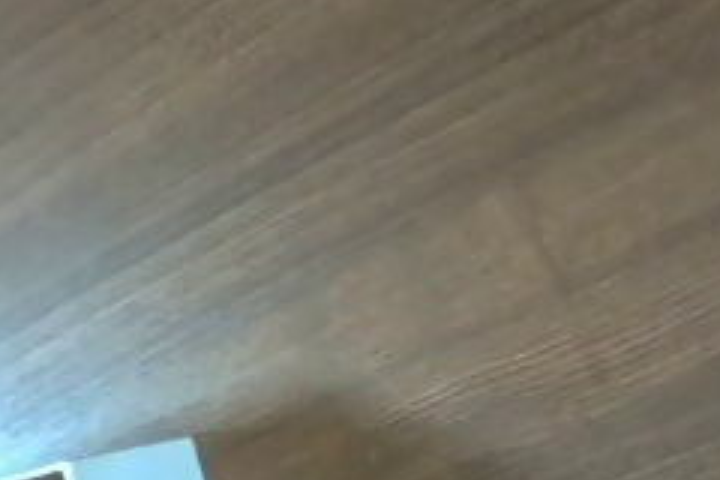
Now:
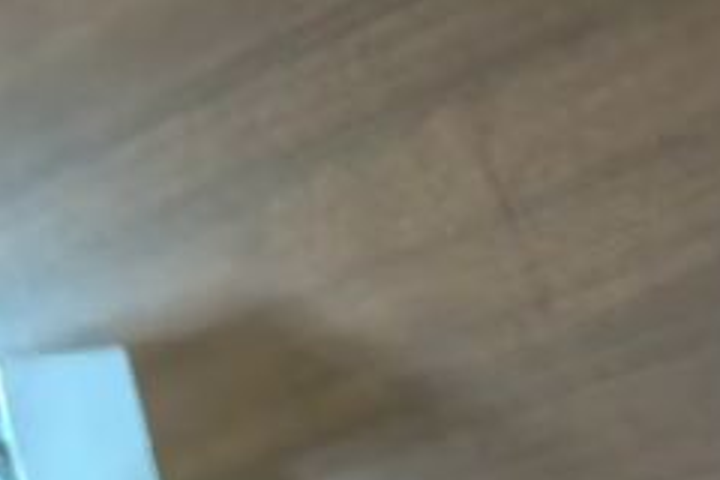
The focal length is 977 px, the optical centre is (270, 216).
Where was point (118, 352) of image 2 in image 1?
[186, 443]
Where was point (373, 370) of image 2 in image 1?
[436, 452]
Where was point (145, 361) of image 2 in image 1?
[212, 449]
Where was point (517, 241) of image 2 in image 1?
[573, 318]
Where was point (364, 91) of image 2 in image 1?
[413, 176]
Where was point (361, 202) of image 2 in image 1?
[416, 285]
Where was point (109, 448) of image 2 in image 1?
out of view
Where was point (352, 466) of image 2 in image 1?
out of view
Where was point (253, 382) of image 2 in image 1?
[317, 467]
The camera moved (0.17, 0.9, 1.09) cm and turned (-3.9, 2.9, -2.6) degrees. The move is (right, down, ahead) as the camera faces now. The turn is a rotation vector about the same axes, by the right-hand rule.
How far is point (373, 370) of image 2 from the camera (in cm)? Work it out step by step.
In image 1: (436, 452)
Lens distortion: small
Without the rotation = (436, 452) rotated by (3.9, -2.9, 2.6) degrees = (374, 387)
Parallax in y = 387 - 370 = 17 px
Pixels from centre = 387 - 216 = 171 px
Depth = (focal length * move down - pixels from centre * move ahead) / parallax = (977 * 0.9 - 171 * 1.09) / 17 = (879.3 - 186.39) / 17 = 692.91 / 17 = 40.8 cm
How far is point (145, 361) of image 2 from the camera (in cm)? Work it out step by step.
In image 1: (212, 449)
Lens distortion: small
Without the rotation = (212, 449) rotated by (3.9, -2.9, 2.6) degrees = (154, 377)
Parallax in y = 377 - 361 = 16 px
Pixels from centre = 377 - 216 = 161 px
Depth = (focal length * move down - pixels from centre * move ahead) / parallax = (977 * 0.9 - 161 * 1.09) / 16 = (879.3 - 175.49) / 16 = 703.81 / 16 = 44.0 cm
